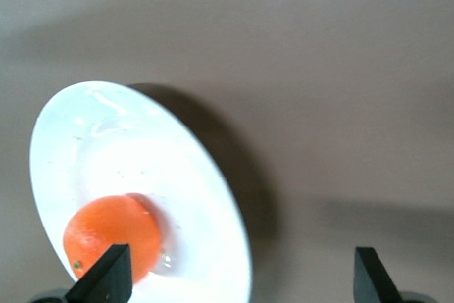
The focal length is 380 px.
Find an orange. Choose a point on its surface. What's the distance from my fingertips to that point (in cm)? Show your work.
Where the fingertips would meet: at (246, 255), depth ≈ 16.4 cm
Orange: at (113, 219), depth ≈ 26.4 cm
Forward = object depth - fingertip depth = 26.4 - 16.4 = 10.0 cm
Right of the fingertips ≈ -10.0 cm
Down from the fingertips ≈ 1.2 cm
Distance = sqrt(forward^2 + right^2 + down^2) = sqrt(10.0^2 + (-10.0)^2 + 1.2^2) = 14.2 cm
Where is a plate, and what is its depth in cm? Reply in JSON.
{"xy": [104, 140], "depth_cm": 29.4}
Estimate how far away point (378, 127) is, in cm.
20.6
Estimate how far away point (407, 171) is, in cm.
20.4
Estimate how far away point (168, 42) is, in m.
0.259
